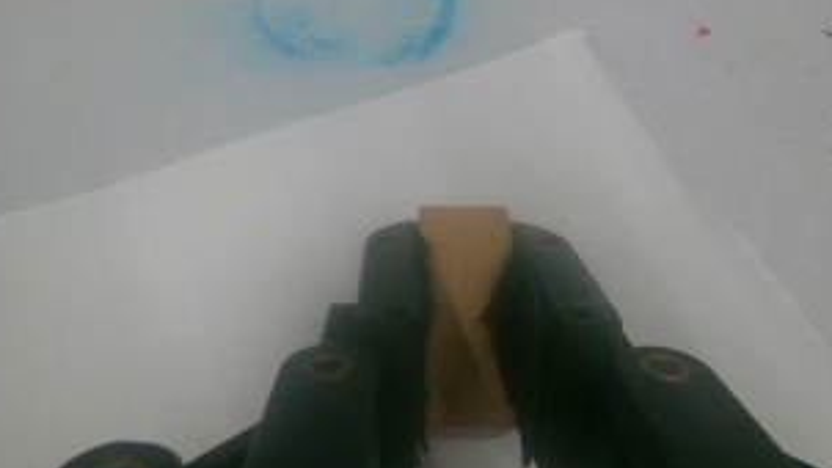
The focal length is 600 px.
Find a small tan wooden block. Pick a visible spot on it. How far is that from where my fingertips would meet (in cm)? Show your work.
Where the fingertips would meet: pixel (459, 293), depth ≈ 11.2 cm
Small tan wooden block: pixel (464, 232), depth ≈ 9.5 cm
Forward = object depth - fingertip depth = 9.5 - 11.2 = -1.7 cm
Right of the fingertips ≈ -0.1 cm
Down from the fingertips ≈ -1.1 cm
Straight-line distance = sqrt(forward^2 + right^2 + down^2) = sqrt((-1.7)^2 + (-0.1)^2 + (-1.1)^2) = 2.0 cm
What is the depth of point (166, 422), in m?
0.106
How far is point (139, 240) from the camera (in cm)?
11.8
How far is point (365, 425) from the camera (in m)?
0.062
